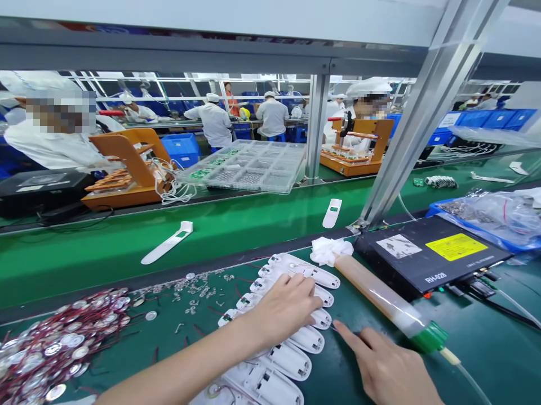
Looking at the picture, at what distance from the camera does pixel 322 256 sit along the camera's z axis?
1.187 feet

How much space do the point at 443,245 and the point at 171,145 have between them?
319.2cm

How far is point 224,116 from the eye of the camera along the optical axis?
2.861 meters

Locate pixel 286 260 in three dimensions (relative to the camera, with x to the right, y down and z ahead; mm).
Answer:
(36, 164, 370)

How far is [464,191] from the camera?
23.90 inches

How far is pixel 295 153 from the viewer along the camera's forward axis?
78.0 cm

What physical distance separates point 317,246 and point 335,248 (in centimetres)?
4.1

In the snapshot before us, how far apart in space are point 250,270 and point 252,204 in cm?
46.5

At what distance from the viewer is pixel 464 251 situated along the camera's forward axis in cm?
30.2

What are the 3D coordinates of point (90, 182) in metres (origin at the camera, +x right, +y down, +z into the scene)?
(-0.688, -0.104, 0.742)

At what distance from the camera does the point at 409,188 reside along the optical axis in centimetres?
66.8

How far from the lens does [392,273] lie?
0.960 ft

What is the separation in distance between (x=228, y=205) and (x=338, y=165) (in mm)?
555

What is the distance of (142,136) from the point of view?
79.2 cm

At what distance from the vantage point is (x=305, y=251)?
0.399m

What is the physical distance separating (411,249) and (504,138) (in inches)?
56.35

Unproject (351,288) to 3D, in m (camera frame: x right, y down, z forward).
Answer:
(0.154, 0.217, 0.317)
